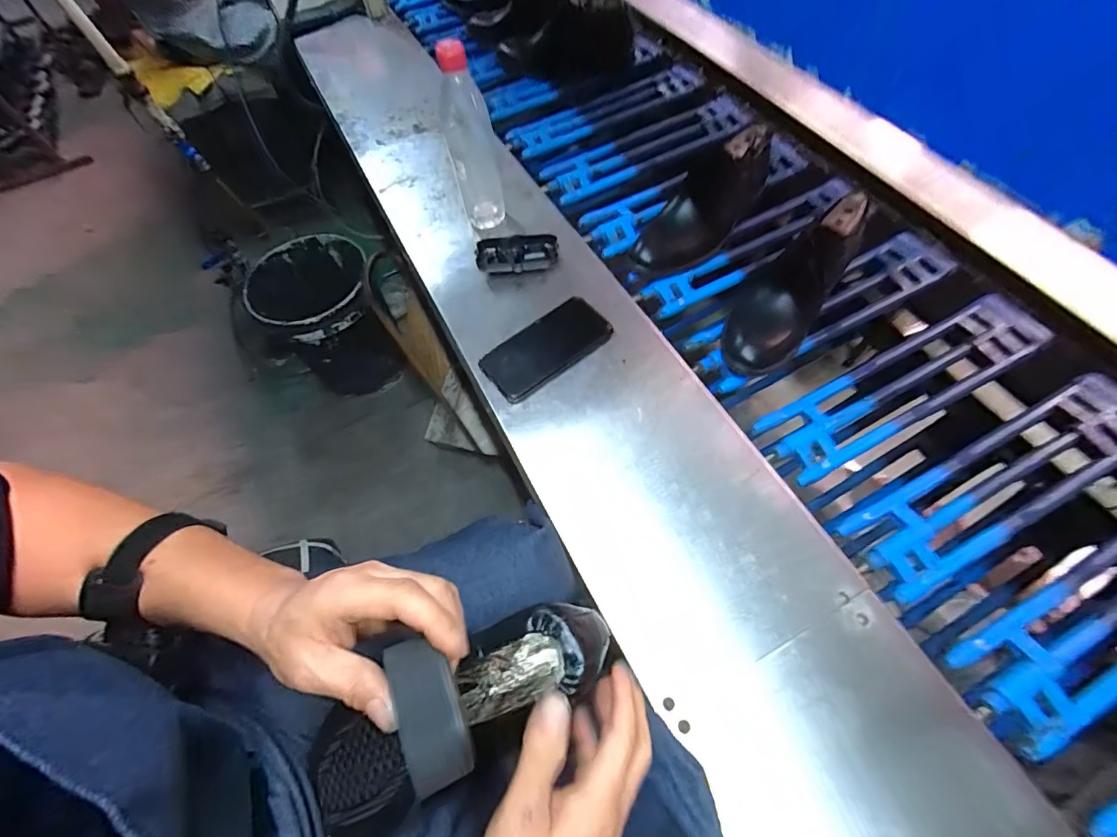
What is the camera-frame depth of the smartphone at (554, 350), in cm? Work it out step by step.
Opposite edges: (494, 386), (599, 313)
True size parallel to the image plane ≈ 15.8 cm
Size in pixels = √((599 − 494)² + (386 − 313)²) = 128 px
Focal length ≈ 470 px
Depth = focal length × true size ÷ size in pixels = 470 × 15.8 ÷ 128 = 58.0 cm
